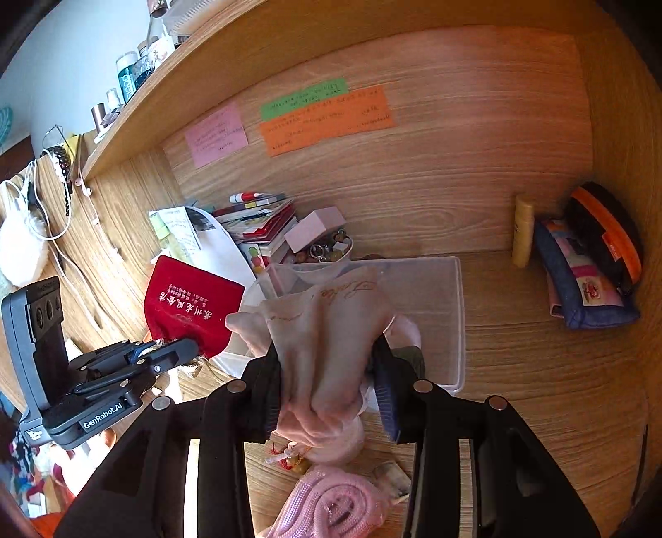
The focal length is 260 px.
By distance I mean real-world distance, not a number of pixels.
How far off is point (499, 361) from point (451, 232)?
22.0 cm

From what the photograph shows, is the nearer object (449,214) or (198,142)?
(449,214)

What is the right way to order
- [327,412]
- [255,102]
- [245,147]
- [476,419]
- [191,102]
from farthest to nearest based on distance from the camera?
1. [245,147]
2. [255,102]
3. [191,102]
4. [327,412]
5. [476,419]

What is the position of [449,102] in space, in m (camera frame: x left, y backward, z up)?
(-0.159, -0.250, 0.226)

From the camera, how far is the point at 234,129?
1.220 feet

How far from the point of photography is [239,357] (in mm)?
233

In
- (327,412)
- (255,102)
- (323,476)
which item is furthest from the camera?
(255,102)

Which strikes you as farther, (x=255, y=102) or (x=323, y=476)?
(x=255, y=102)

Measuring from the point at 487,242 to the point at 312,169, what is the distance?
0.304 m

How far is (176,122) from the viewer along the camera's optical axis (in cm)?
32.2

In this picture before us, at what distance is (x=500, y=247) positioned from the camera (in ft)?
1.124

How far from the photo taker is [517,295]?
0.268m

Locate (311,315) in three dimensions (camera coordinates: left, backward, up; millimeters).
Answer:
(7, -110, -17)

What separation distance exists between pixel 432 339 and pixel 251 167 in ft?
1.298

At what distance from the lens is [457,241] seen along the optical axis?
1.210 feet

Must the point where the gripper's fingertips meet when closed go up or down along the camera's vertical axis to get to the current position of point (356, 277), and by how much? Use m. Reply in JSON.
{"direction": "up", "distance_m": 0.036}

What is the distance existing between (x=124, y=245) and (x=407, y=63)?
0.556m

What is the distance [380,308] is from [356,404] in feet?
0.139

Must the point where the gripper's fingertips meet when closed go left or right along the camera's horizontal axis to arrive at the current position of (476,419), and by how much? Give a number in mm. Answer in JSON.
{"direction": "right", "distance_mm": 47}

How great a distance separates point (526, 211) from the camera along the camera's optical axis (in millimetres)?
249

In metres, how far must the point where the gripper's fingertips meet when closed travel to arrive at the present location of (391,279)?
0.197

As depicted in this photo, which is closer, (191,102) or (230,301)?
(230,301)

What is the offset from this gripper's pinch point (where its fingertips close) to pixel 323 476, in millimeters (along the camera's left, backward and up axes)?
(4, -30, -125)

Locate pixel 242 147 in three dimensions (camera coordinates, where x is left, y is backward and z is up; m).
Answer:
(0.148, -0.390, 0.224)

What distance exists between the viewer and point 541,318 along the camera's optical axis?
0.224 metres

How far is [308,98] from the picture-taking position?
0.307 m

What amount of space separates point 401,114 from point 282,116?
180 millimetres
